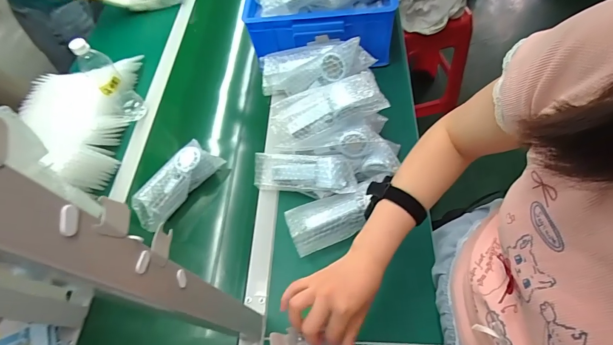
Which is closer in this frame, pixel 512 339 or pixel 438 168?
pixel 512 339

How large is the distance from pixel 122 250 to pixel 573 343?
315 mm

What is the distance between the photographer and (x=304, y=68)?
2.349ft

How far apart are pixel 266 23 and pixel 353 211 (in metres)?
0.463

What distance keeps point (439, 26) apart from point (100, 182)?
3.696ft

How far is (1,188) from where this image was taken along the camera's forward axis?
16.0 centimetres

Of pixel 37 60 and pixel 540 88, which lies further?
pixel 37 60

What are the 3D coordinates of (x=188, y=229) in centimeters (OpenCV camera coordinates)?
(-28.0, 13.5, 80.5)

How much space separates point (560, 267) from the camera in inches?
9.43

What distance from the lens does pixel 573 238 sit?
0.231m

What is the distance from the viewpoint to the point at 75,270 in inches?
7.87

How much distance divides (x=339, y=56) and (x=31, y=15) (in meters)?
1.015

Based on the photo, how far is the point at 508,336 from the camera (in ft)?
1.018

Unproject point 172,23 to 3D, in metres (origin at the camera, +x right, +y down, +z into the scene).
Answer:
(-0.433, -0.482, 1.094)

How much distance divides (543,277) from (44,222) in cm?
32.8

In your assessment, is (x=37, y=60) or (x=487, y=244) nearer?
(x=487, y=244)

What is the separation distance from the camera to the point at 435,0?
1.127 metres

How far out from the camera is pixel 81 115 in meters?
0.757

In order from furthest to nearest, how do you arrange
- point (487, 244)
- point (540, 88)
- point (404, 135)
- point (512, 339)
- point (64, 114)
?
point (404, 135) > point (64, 114) > point (487, 244) > point (512, 339) > point (540, 88)

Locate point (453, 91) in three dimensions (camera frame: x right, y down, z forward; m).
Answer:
(0.626, -0.345, 1.442)

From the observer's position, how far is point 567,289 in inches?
9.23

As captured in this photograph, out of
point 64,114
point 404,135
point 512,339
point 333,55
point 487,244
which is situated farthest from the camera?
point 404,135

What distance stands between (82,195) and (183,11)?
0.679 metres
